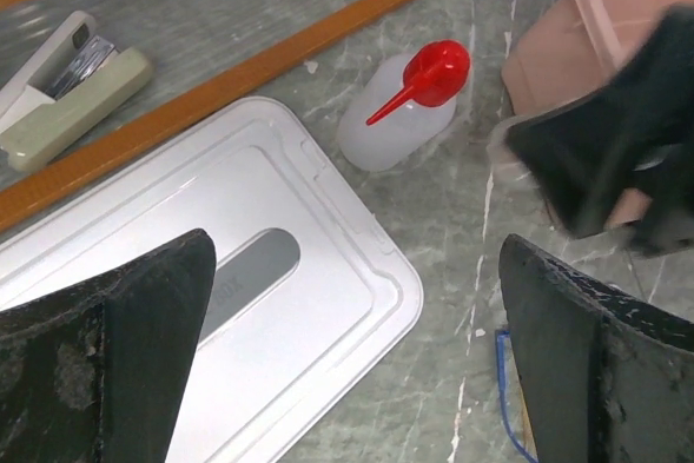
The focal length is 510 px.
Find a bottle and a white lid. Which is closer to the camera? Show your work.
Bottle: pixel (403, 127), depth ≈ 32.9 cm
White lid: pixel (243, 180), depth ≈ 36.6 cm
Depths: 32.9 < 36.6
Answer: bottle
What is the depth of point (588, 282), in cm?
10.6
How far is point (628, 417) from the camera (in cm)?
7.3
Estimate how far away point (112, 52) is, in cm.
33.3
